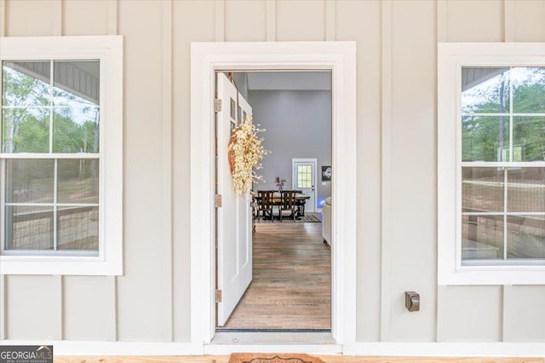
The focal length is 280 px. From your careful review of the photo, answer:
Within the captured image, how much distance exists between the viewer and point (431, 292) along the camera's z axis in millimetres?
2057

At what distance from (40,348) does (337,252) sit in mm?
2312

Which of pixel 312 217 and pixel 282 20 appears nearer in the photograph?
pixel 282 20

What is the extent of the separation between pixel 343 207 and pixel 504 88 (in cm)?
149

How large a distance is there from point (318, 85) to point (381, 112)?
31.7 ft

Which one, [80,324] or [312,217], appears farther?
[312,217]

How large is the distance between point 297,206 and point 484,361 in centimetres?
733

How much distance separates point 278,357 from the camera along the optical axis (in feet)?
6.65

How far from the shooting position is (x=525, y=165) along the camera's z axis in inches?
81.2

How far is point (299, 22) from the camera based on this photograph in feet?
6.77

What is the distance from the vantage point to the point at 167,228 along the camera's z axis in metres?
2.08

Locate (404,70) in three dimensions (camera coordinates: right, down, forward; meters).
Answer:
(0.97, -0.82, 2.06)

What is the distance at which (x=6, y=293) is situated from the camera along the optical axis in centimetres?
208

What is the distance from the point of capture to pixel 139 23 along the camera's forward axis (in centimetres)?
208

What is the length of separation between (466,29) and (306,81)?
938 centimetres

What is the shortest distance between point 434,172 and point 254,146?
1.55 meters

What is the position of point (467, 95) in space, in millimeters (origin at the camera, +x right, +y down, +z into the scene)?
(1442, -634, 2066)

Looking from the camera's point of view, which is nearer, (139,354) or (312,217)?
(139,354)

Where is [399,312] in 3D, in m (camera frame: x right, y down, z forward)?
(0.94, 0.97, 2.06)

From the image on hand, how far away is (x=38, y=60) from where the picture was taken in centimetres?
209

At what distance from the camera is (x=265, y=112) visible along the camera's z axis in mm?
11578
